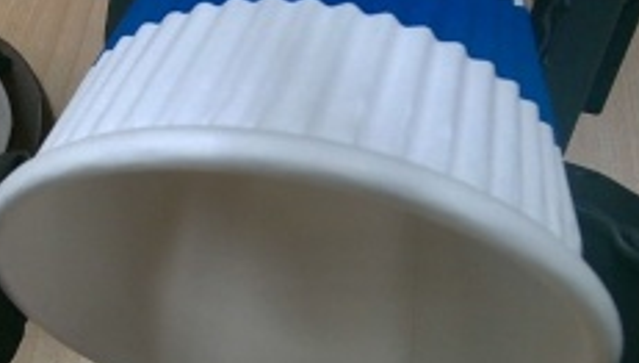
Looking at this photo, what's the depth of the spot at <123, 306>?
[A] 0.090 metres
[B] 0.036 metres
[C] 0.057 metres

A

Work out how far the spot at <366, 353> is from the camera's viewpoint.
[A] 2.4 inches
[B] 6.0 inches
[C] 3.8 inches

C

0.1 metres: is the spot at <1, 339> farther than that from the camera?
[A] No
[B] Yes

A

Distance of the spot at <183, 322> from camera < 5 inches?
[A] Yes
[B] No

A

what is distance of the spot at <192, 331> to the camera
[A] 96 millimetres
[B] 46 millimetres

A

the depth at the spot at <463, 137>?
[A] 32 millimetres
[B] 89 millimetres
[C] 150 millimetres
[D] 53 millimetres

D

